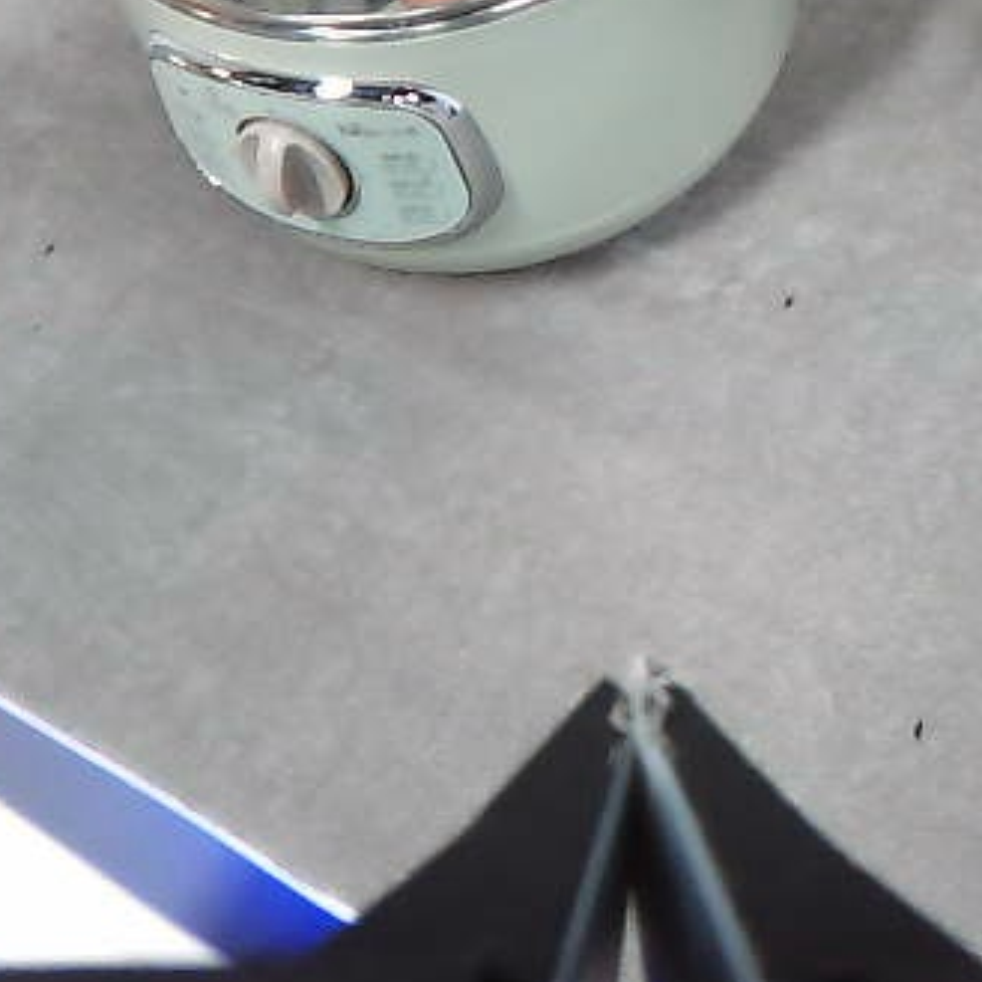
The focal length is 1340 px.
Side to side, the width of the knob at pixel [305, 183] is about 41 mm.
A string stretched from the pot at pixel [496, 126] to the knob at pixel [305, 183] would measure 68 mm.
